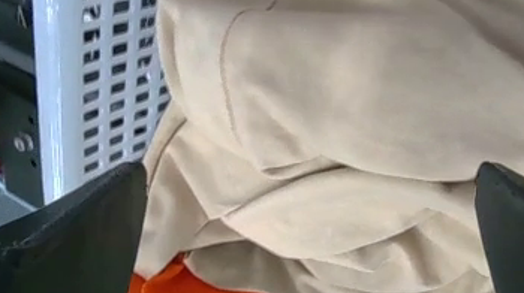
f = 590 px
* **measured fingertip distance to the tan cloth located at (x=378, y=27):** 2.4 inches
